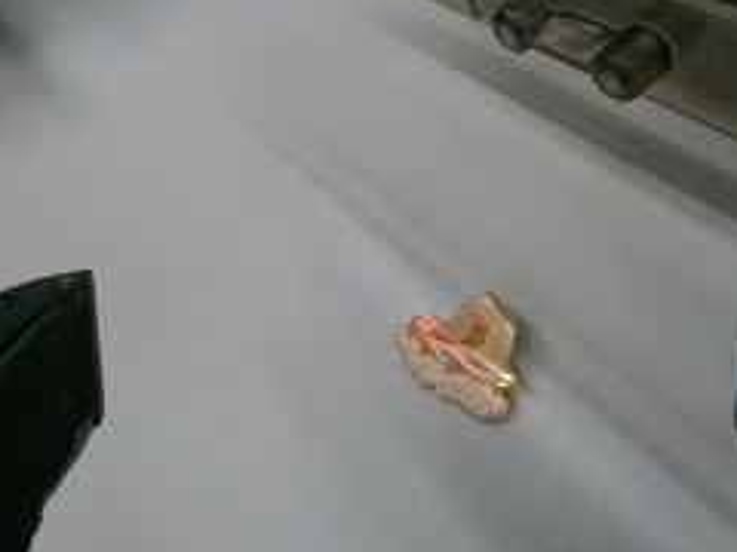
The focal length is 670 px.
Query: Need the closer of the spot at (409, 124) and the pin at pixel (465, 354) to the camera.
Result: pin at pixel (465, 354)
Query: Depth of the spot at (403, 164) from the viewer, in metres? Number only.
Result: 0.235
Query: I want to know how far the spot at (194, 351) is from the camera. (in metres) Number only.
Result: 0.222
